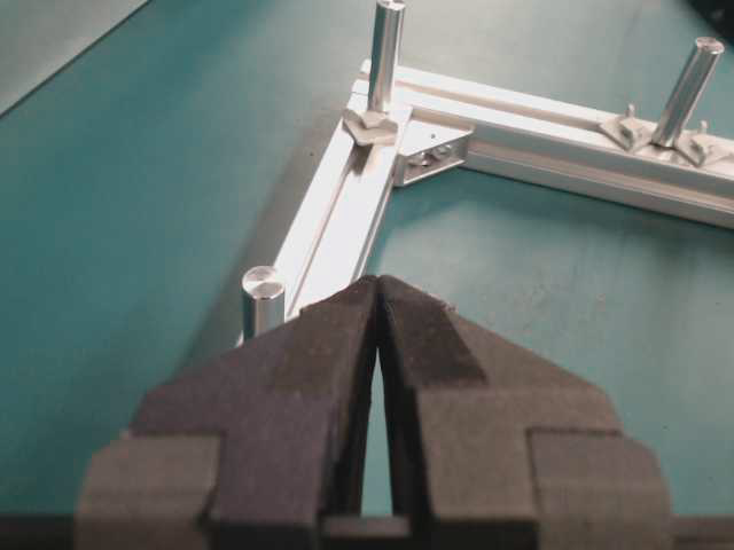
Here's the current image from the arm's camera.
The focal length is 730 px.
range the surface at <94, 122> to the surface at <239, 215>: 96mm
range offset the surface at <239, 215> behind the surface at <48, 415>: 234mm
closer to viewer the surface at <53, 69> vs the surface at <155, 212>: the surface at <155, 212>
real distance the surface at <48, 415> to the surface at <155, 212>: 240mm
